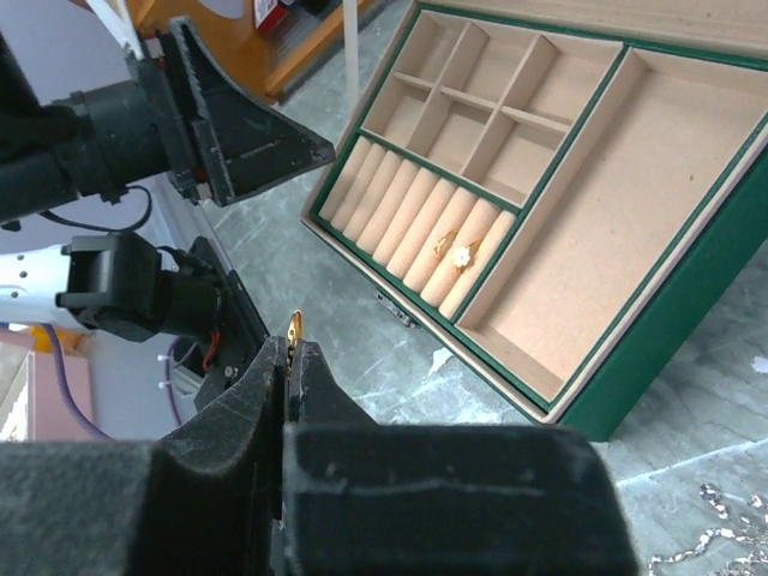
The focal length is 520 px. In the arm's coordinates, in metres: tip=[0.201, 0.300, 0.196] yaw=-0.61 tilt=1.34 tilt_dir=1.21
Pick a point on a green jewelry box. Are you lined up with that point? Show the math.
Green jewelry box: pixel (648, 324)
Going straight down, the gripper lands at: (513, 396)
Error right in the picture ~ 0.055 m
Error up in the picture ~ 0.025 m
Picture right, in the arm's axes = (cos(yaw), sin(yaw)) = (cos(-0.61), sin(-0.61)) = (0.820, -0.573)
Picture up, in the arm's axes = (-sin(yaw), cos(yaw)) = (0.573, 0.820)
Move = error right * picture right + error up * picture up = 0.055 * (0.820, -0.573) + 0.025 * (0.573, 0.820) = (0.059, -0.011) m
Goal = tip + move = (0.201, 0.300) + (0.059, -0.011) = (0.260, 0.289) m
Length of the move = sqrt(0.059**2 + (-0.011)**2) = 0.060 m
Lined up (within 0.02 m)? 0.060 >= 0.02, so no
